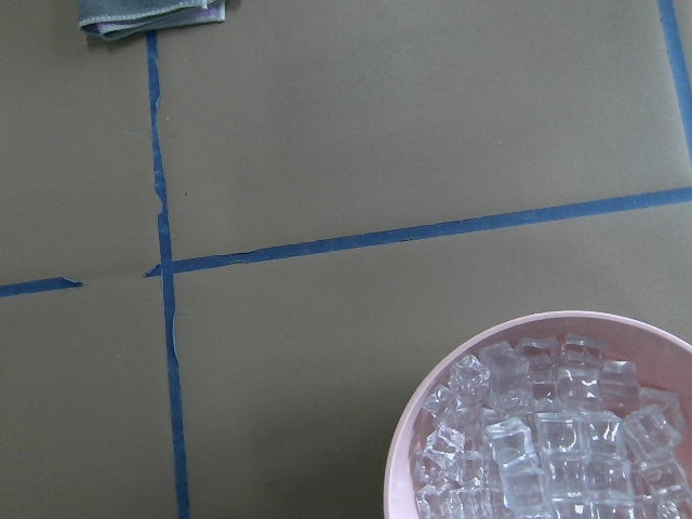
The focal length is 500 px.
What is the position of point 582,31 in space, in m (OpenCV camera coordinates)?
(0.178, -0.172, 0.378)

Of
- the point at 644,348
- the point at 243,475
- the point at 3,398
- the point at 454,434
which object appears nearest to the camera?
the point at 644,348

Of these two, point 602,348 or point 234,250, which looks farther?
point 234,250

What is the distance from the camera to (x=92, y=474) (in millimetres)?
394

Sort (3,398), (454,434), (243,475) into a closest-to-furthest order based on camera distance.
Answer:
1. (454,434)
2. (243,475)
3. (3,398)

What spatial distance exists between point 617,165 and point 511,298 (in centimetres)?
12.4

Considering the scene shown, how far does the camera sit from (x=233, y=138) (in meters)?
0.409

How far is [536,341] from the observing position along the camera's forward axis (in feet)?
1.007

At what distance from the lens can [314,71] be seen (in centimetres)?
40.6

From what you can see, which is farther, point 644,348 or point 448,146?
point 448,146

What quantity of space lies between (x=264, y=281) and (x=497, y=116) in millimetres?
220

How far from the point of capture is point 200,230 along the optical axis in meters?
0.404

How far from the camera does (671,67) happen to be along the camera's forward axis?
366 mm

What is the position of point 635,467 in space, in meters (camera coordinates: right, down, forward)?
(0.168, 0.123, 0.292)

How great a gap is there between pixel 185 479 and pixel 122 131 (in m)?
0.288

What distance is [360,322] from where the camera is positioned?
1.241 feet

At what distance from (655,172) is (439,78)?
17.3 cm

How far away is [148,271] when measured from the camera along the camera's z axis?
1.332 feet

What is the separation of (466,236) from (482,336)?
0.122 m

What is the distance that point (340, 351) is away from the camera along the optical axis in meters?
0.378

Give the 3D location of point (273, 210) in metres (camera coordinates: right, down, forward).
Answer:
(-0.059, -0.038, 0.397)

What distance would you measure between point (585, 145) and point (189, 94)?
1.037ft
